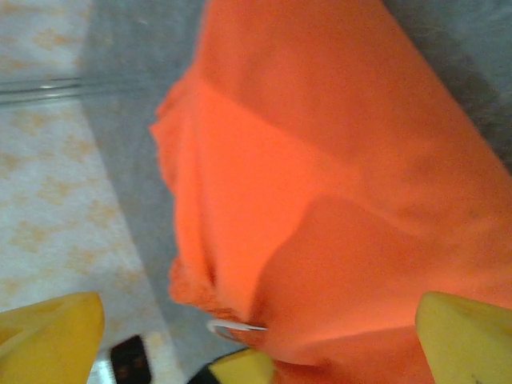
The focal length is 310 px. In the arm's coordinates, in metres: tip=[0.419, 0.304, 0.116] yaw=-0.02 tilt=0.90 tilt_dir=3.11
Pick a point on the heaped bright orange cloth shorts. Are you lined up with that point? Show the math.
Heaped bright orange cloth shorts: at (338, 188)
Where the gripper would land, going straight down: (396, 222)
Gap right in the picture ≈ -0.029 m
Gap up in the picture ≈ 0.007 m
Picture right, in the arm's axes = (cos(yaw), sin(yaw)) = (cos(-0.02), sin(-0.02)) = (1.000, -0.020)
Picture up, in the arm's axes = (-sin(yaw), cos(yaw)) = (0.020, 1.000)
Move = gap right × picture right + gap up × picture up = -0.029 × (1.000, -0.020) + 0.007 × (0.020, 1.000) = (-0.029, 0.008) m
New position = tip + move = (0.419, 0.304) + (-0.029, 0.008) = (0.390, 0.312) m
Distance to move = √((-0.029)² + 0.008²) = 0.030 m
Lined up (within 0.02 m)? 0.030 ≥ 0.02, so no
